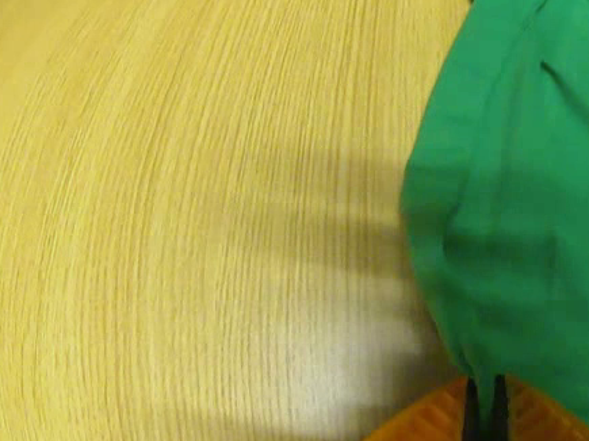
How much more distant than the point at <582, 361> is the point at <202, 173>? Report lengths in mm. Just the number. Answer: 83
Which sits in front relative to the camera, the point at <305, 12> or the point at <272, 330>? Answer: point at <272, 330>
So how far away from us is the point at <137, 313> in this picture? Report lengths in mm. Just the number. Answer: 189
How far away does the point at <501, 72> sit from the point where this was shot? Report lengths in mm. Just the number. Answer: 165
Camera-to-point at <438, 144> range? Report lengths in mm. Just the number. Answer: 161
